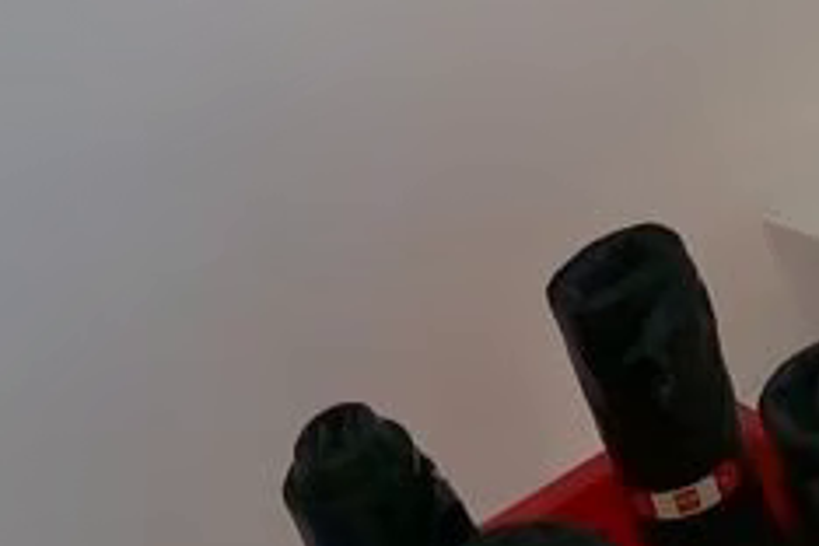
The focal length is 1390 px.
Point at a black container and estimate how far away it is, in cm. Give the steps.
Pixel: (631, 306)
Endpoints: (627, 487), (738, 444)
Size in pixels = √((738 − 627)² + (487 − 444)²) = 119 px
True size ≈ 3.6 cm
Distance = focal length × true size / size in pixels = 1390 × 3.6 / 119 = 42.1 cm
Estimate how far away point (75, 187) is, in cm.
47.4
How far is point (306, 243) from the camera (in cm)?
51.8
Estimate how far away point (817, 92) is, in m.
0.621
